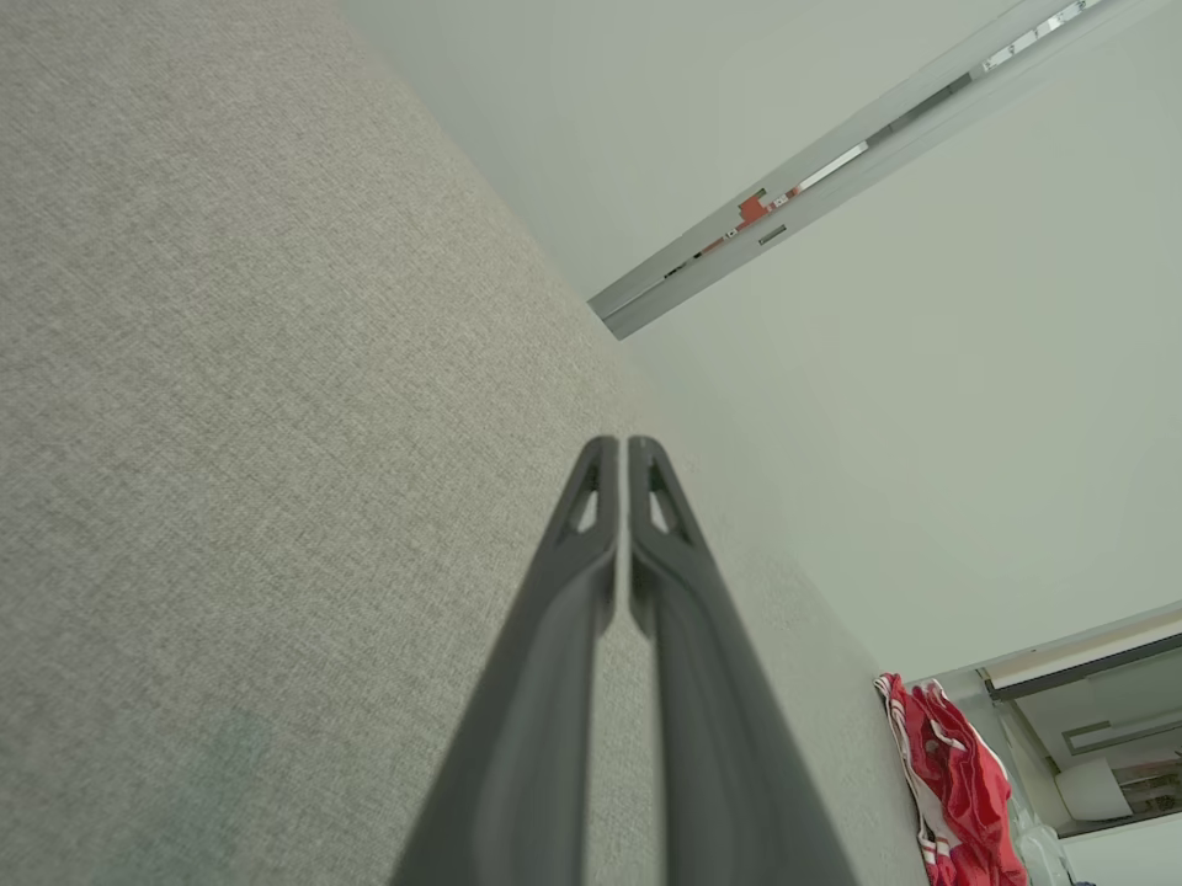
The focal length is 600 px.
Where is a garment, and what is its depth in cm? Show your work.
Pixel: (956, 777)
Edge pixels: (911, 791), (1002, 766)
Apparent size = sqrt((1002 - 911)^2 + (791 - 766)^2) = 94 px
True size ≈ 7.8 cm
Depth = focal length * true size / apparent size = 600 * 7.8 / 94 = 49.8 cm
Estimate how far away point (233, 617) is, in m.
0.161
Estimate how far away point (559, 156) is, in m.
0.709
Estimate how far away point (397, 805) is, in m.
0.173
